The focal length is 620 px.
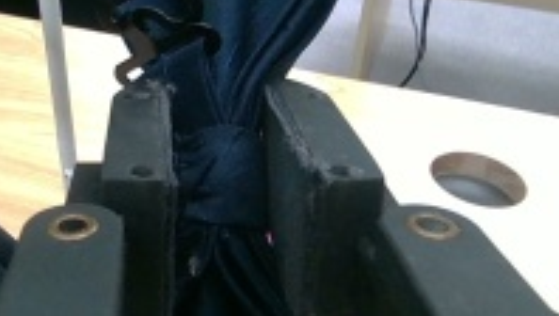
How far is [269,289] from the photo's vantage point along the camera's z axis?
0.094 m

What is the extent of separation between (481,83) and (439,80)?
0.373 feet

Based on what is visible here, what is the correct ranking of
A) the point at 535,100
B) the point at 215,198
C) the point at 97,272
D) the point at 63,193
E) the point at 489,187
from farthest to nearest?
the point at 535,100
the point at 489,187
the point at 63,193
the point at 215,198
the point at 97,272

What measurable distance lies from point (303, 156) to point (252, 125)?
0.078ft

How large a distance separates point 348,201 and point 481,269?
0.054 feet

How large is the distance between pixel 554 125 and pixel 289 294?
1.222ft

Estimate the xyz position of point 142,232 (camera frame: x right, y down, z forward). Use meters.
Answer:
(-0.017, 0.009, 0.076)

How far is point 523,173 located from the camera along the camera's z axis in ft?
1.223

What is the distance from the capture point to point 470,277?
6.9cm

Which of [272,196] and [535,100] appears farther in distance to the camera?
[535,100]

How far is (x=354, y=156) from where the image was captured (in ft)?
0.270

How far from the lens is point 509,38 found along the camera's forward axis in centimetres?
207.0

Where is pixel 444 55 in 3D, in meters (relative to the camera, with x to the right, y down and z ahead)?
(0.488, -0.316, 1.951)

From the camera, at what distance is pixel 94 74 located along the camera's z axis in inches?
16.43

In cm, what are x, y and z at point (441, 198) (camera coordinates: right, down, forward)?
(8.3, 2.1, 34.7)

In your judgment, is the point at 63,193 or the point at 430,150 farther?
the point at 430,150

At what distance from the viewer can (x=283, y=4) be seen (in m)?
0.112

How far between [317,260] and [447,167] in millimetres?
303

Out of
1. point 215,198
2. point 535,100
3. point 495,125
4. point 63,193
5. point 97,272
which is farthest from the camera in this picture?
point 535,100

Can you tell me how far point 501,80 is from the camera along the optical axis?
1845 millimetres

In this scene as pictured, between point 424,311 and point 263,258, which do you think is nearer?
point 424,311

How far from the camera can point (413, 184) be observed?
1.160 feet
